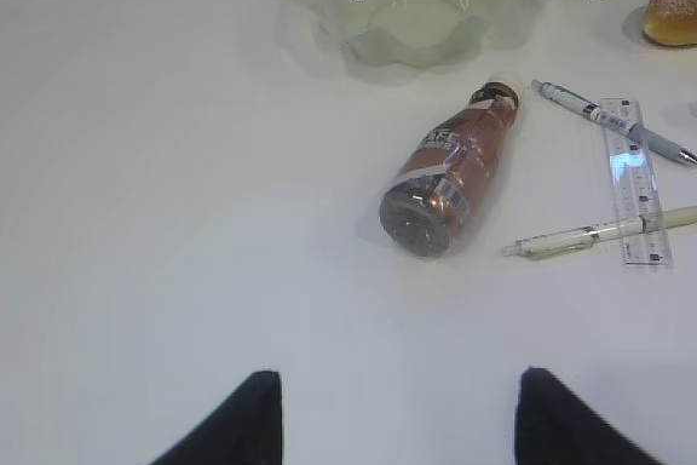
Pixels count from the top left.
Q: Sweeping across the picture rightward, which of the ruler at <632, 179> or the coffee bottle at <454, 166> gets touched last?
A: The ruler.
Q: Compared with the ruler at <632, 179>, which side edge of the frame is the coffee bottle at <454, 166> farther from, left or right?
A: Right.
